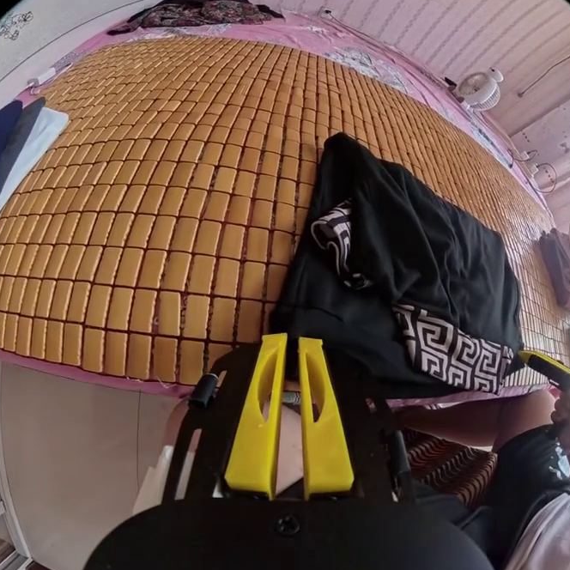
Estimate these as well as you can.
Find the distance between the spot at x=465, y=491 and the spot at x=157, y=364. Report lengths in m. approximately 0.556 metres
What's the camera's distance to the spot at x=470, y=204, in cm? approximately 51.9 centimetres
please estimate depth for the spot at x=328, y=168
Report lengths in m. approximately 0.367 metres
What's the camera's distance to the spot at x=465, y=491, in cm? approximately 25.4 centimetres
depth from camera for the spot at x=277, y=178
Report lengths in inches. approximately 13.6 inches
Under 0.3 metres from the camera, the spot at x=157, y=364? yes
